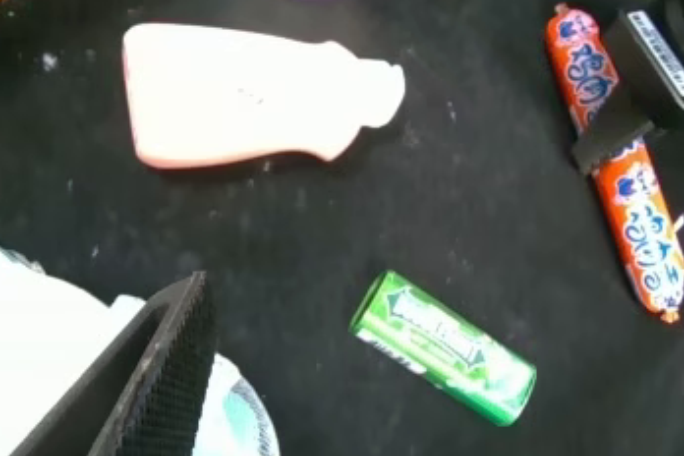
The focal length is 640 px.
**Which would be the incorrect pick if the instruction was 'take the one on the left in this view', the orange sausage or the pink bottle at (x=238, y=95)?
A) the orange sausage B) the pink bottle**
A)

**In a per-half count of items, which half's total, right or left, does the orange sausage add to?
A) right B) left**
A)

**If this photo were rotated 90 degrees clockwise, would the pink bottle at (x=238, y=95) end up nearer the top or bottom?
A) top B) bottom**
A)

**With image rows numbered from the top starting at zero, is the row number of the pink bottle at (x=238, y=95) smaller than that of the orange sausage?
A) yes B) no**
A)

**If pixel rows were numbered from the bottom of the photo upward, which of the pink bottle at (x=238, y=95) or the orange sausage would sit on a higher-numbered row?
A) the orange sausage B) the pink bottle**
B)

